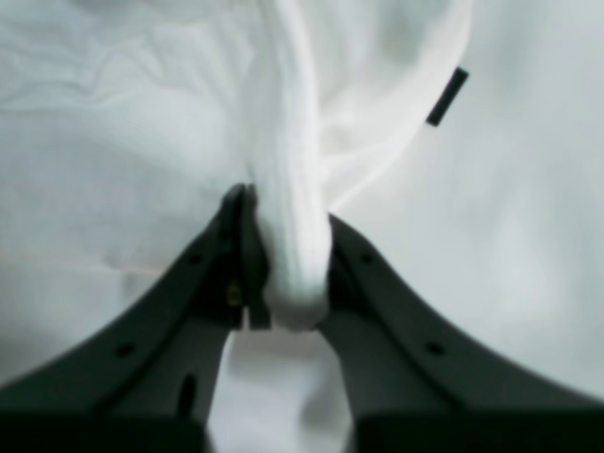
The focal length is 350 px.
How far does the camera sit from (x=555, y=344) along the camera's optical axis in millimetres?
108

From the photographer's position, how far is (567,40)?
0.11 metres

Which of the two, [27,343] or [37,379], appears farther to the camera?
[27,343]

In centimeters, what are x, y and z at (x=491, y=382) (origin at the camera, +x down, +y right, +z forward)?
(2.3, 2.8, 5.2)

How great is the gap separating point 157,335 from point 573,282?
0.12 meters

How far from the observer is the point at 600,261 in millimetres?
108

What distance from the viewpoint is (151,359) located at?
0.180 feet

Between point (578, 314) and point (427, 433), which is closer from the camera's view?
point (427, 433)

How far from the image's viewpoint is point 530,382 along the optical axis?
53 millimetres

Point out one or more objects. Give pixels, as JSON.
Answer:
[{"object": "t-shirt", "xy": [66, 126]}, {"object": "small dark tag", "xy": [448, 97]}]

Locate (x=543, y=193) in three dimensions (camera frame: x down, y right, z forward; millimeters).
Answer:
(-10, 75, 112)

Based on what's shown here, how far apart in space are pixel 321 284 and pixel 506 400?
0.163 ft

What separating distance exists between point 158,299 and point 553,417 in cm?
6.6

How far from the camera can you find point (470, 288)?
0.371ft

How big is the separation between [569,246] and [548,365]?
3.7 cm

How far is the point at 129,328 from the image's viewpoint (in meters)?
0.06

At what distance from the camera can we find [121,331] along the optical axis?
6.1cm
